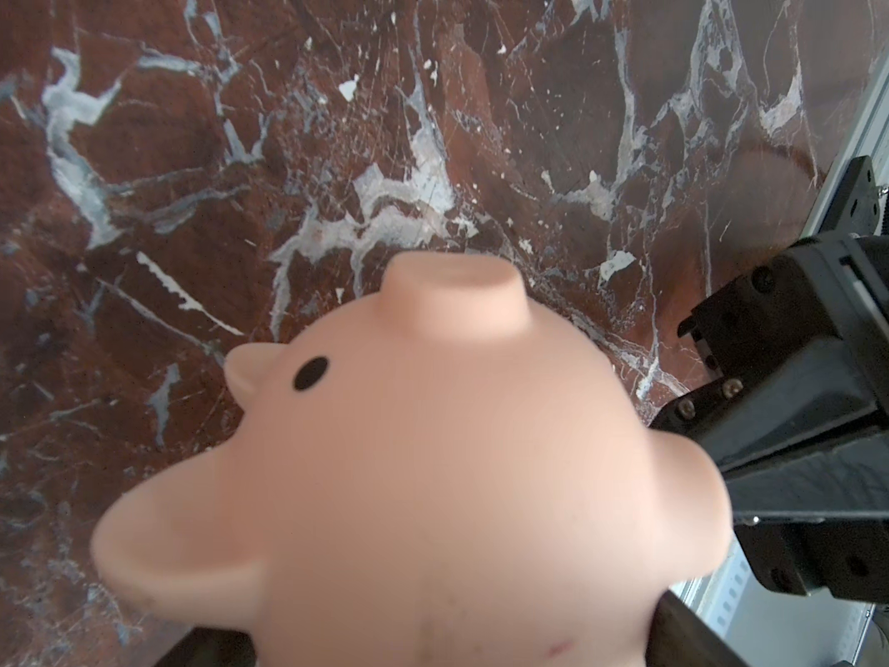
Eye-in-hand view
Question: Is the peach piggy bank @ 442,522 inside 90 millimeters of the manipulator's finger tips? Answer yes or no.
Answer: Yes

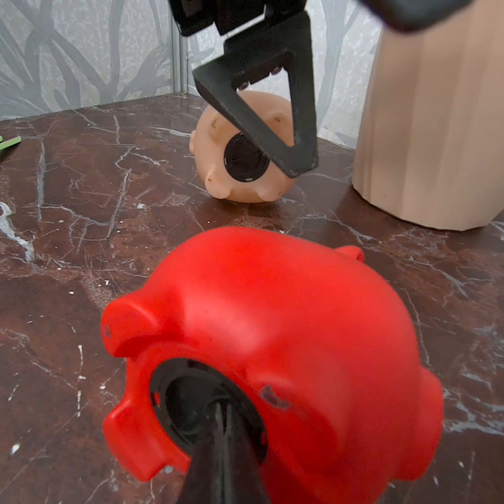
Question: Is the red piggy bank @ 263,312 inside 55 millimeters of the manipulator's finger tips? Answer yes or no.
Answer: Yes

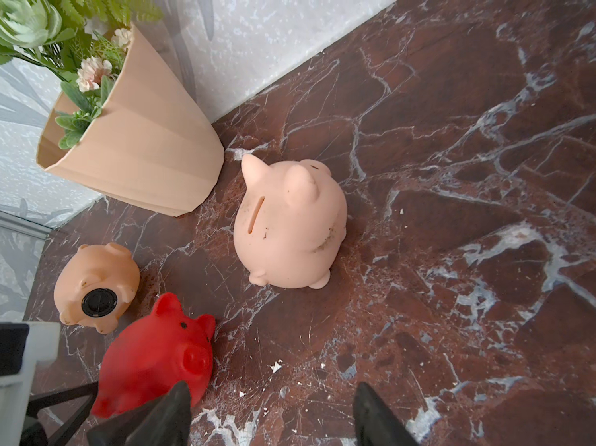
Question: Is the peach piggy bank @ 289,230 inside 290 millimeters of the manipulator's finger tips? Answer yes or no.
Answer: Yes

